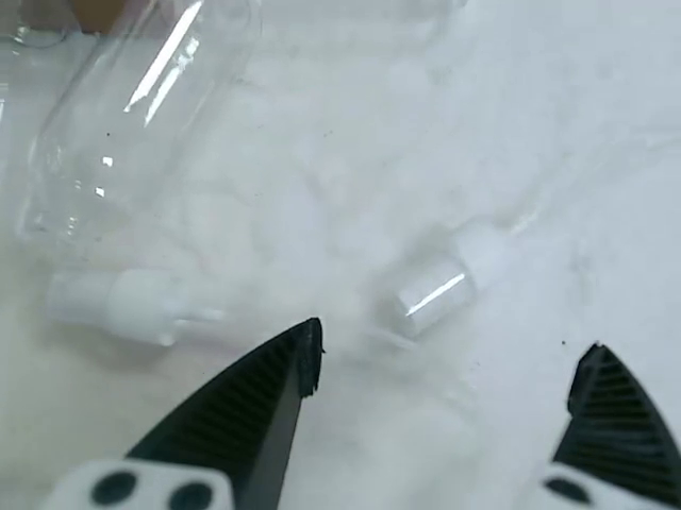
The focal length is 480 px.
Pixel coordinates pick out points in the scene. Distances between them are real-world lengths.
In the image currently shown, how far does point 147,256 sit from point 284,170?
0.194ft

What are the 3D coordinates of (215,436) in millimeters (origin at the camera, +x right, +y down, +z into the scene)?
(-24, 33, 88)

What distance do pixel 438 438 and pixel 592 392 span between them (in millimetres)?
68

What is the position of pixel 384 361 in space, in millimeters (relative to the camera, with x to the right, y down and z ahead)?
(12, 36, 164)

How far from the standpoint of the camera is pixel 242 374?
0.351 feet

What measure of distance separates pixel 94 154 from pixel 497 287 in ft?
0.52

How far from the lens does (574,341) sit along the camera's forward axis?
0.551 ft

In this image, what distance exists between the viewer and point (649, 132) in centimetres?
19.6

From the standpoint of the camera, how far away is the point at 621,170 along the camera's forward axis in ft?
0.62

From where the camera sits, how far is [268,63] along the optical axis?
0.657 ft

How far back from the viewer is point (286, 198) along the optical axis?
18.1cm

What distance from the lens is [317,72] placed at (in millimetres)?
200

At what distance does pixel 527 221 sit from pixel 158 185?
14.0cm

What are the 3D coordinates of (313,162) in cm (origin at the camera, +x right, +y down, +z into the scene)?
(-1.4, -3.6, 18.6)

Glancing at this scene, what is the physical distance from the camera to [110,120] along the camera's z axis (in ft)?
0.62

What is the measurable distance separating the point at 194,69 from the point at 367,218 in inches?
3.78

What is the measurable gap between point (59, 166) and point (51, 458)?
104mm

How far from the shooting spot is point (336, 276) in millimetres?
172
